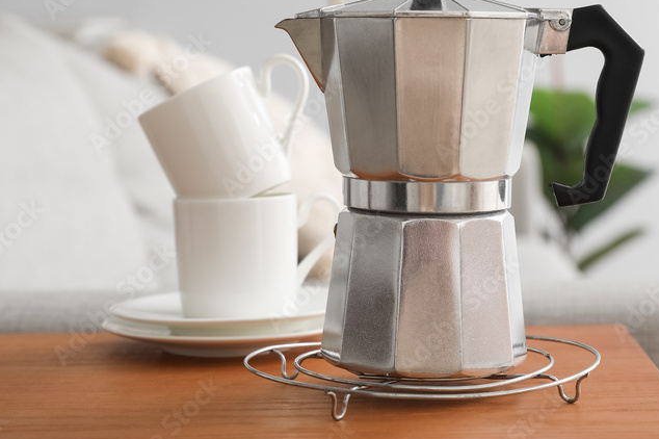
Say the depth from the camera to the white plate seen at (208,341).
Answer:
Maybe 79.6 cm.
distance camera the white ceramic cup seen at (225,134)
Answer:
I'd say 82.0 cm.
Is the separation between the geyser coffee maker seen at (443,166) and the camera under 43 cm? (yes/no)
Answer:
No.
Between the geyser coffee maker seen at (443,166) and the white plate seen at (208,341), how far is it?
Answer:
approx 19.1 cm
